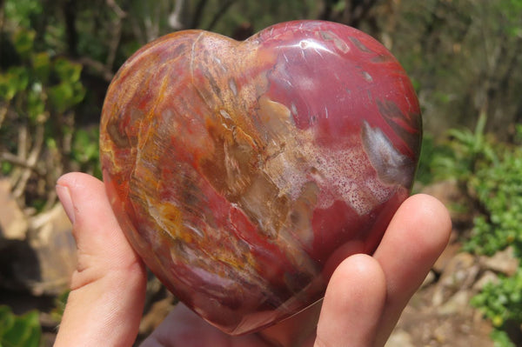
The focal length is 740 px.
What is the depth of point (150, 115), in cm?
23.6
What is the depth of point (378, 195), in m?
0.220
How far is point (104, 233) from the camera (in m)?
0.246
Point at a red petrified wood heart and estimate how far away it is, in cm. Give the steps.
Pixel: (257, 162)
Opposite edges: (127, 232), (409, 81)
Span in pixels = √((409 - 127)² + (232 - 81)²) = 320 px
True span ≈ 9.8 cm
Depth = focal length · true span / span in pixels = 740 · 9.8 / 320 = 22.7 cm
